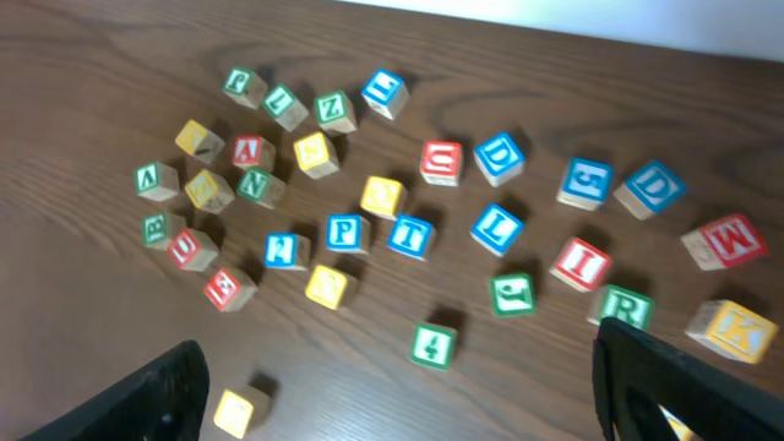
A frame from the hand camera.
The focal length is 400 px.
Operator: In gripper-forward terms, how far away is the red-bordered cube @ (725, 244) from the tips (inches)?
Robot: about 6.7 in
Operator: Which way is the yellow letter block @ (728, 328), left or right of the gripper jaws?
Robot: right
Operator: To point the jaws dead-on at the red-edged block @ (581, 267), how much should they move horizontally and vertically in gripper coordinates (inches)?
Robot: 5.6 in right; 3.3 in down
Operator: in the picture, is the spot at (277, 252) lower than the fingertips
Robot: no
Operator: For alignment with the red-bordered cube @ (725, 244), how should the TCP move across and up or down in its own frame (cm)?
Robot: 23.3 cm right; 5.8 cm down
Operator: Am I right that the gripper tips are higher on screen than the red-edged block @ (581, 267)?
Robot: no
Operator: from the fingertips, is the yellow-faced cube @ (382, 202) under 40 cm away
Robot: yes
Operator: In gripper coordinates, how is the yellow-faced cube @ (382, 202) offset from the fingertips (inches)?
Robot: 0.2 in left; 2.4 in down; 9.8 in forward
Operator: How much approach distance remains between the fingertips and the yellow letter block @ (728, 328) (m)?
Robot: about 0.138 m
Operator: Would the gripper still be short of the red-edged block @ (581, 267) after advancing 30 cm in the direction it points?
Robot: no
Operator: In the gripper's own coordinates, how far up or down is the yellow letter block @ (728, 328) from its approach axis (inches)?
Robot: 4.1 in down
